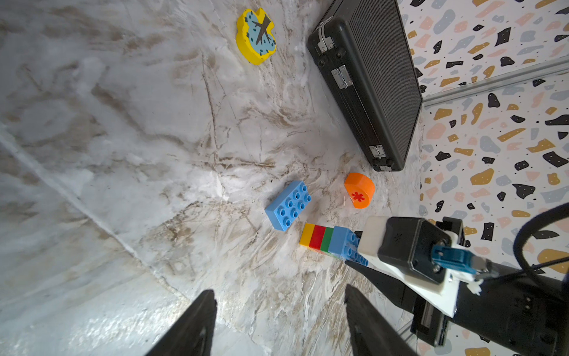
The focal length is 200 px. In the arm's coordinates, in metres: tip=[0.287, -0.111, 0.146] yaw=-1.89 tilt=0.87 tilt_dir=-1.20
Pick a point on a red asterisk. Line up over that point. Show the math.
Red asterisk: pixel (359, 196)
Going straight down, the gripper lands at: (187, 244)
Gap right in the image: about 0.299 m
Gap up in the image: about 0.038 m
Image right, in the arm's axes = (cos(yaw), sin(yaw)) = (cos(-1.89), sin(-1.89)) = (-0.314, -0.949)
Image up, in the arm's axes = (-sin(yaw), cos(yaw)) = (0.949, -0.314)
Move = gap right * image right + gap up * image up = 0.299 * (-0.314, -0.949) + 0.038 * (0.949, -0.314) = (-0.058, -0.296) m
Target = tip + move = (0.287, -0.111) + (-0.058, -0.296) = (0.229, -0.407) m
Length of the move = sqrt((-0.058)^2 + (-0.296)^2) = 0.302 m
Lined up before the move (within 0.02 m)? 0.302 >= 0.02, so no
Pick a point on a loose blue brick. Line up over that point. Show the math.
Loose blue brick: pixel (288, 205)
Going straight down, the gripper lands at: (187, 244)
Gap right in the image: about 0.112 m
Gap up in the image: about 0.032 m
Image right, in the arm's axes = (cos(yaw), sin(yaw)) = (cos(-1.89), sin(-1.89)) = (-0.314, -0.949)
Image up, in the arm's axes = (-sin(yaw), cos(yaw)) = (0.949, -0.314)
Move = gap right * image right + gap up * image up = 0.112 * (-0.314, -0.949) + 0.032 * (0.949, -0.314) = (-0.005, -0.116) m
Target = tip + move = (0.287, -0.111) + (-0.005, -0.116) = (0.282, -0.227) m
Length of the move = sqrt((-0.005)^2 + (-0.116)^2) = 0.116 m
Lined up before the move (within 0.02 m)? 0.116 >= 0.02, so no
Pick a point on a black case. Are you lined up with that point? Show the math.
Black case: pixel (366, 80)
Going straight down, the gripper lands at: (187, 244)
Gap right in the image: about 0.234 m
Gap up in the image: about 0.206 m
Image right, in the arm's axes = (cos(yaw), sin(yaw)) = (cos(-1.89), sin(-1.89)) = (-0.314, -0.949)
Image up, in the arm's axes = (-sin(yaw), cos(yaw)) = (0.949, -0.314)
Move = gap right * image right + gap up * image up = 0.234 * (-0.314, -0.949) + 0.206 * (0.949, -0.314) = (0.122, -0.287) m
Target = tip + move = (0.287, -0.111) + (0.122, -0.287) = (0.409, -0.398) m
Length of the move = sqrt(0.122^2 + (-0.287)^2) = 0.312 m
Lined up (within 0.02 m)? 0.312 >= 0.02, so no
